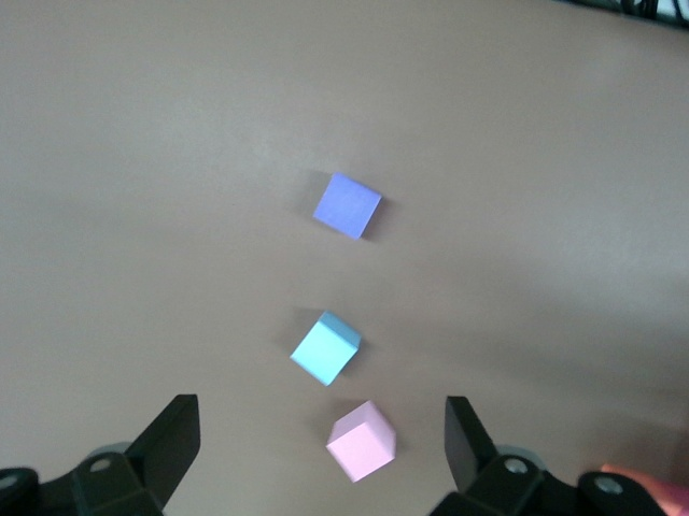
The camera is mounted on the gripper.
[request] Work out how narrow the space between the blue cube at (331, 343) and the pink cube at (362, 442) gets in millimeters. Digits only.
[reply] 62
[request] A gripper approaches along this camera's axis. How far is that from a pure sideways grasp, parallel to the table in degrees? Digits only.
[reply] 81
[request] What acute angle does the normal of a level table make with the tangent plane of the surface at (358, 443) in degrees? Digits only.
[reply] 89
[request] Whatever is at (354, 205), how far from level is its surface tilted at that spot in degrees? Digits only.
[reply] 1
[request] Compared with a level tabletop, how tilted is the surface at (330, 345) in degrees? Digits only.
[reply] 2
